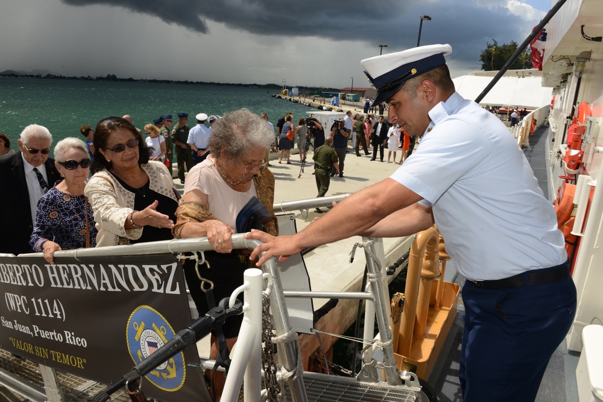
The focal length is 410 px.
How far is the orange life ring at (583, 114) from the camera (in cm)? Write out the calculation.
Edge pixels: (584, 101), (584, 124)
Actual size ≈ 31.2 cm
Size in the image = 124 − 101 = 23 px
Depth = focal length × actual size / size in the image = 410 × 31.2 / 23 = 556.2 cm
